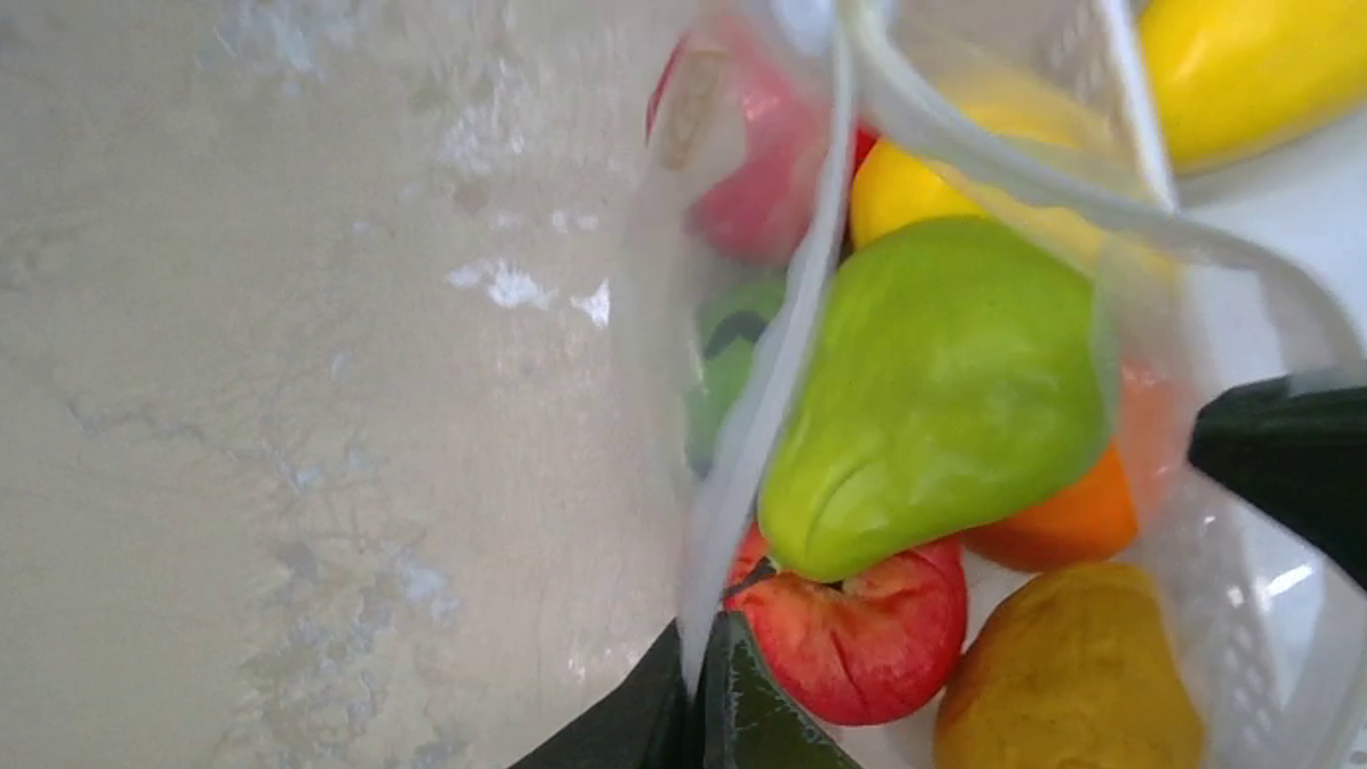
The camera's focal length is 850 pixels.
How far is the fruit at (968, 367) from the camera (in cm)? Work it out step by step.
True size ≈ 7.4 cm
Edge pixels: (783, 437), (1101, 317)
Size in the image = √((1101 − 783)² + (437 − 317)²) = 340 px
Depth = focal length × true size / size in the image = 850 × 7.4 / 340 = 18.5 cm
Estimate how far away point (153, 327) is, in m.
0.33
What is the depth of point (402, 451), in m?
0.33
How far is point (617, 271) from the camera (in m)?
0.31
